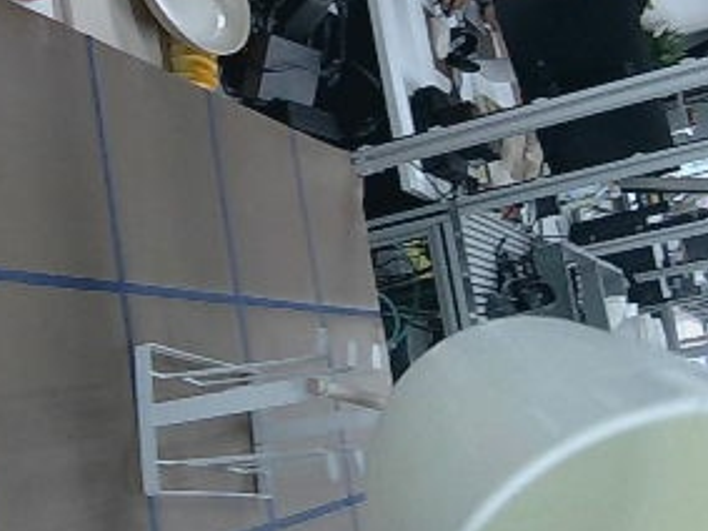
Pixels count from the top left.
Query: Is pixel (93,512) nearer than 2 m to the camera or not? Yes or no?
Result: yes
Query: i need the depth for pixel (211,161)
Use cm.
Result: Maybe 126 cm.
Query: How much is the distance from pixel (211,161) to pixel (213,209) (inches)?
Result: Approximately 2 in.
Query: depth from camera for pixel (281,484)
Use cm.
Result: Close to 125 cm.
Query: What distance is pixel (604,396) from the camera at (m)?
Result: Approximately 0.16 m.
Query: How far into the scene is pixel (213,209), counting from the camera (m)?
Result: The camera is 1.23 m from pixel (213,209).
